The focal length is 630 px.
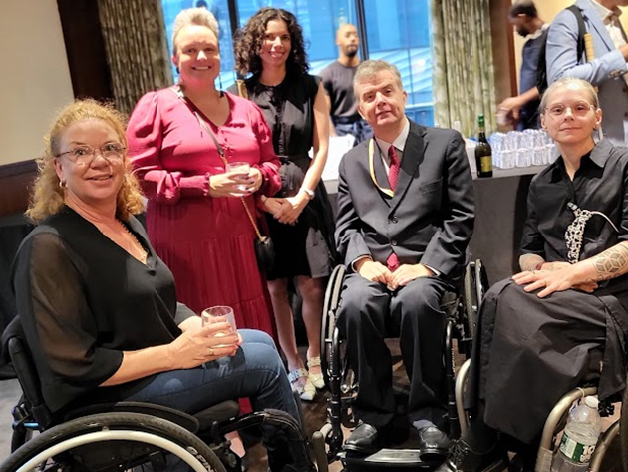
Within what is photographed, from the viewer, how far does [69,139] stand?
59.1 inches

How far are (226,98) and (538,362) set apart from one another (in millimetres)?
1362

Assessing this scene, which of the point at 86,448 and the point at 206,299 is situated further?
the point at 206,299

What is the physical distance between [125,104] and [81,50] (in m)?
0.79

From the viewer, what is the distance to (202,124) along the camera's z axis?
6.87 feet

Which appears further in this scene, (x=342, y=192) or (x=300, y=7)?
(x=300, y=7)

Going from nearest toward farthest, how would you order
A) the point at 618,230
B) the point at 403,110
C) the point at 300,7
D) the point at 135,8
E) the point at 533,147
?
the point at 618,230 < the point at 403,110 < the point at 533,147 < the point at 135,8 < the point at 300,7

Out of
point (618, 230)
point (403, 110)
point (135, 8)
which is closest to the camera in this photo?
point (618, 230)

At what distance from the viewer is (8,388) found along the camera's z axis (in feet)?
10.4

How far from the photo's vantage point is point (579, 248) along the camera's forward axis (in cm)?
179

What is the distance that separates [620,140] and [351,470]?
1658mm

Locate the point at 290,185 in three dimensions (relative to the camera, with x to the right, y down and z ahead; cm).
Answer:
(-9, -20, 250)

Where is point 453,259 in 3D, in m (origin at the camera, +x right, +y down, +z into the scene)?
(0.46, 0.08, 2.04)

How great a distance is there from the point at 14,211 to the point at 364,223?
293cm

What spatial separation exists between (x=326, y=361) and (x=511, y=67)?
3979 mm

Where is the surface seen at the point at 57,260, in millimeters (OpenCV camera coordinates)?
(-555, 53, 1385)

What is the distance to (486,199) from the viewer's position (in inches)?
117

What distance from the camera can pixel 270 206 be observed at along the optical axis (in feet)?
7.68

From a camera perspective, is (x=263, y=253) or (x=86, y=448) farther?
(x=263, y=253)

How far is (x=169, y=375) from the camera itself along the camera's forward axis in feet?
4.91

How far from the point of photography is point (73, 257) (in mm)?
1415

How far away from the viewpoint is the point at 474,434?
1694mm

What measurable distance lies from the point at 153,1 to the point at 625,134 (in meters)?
4.72
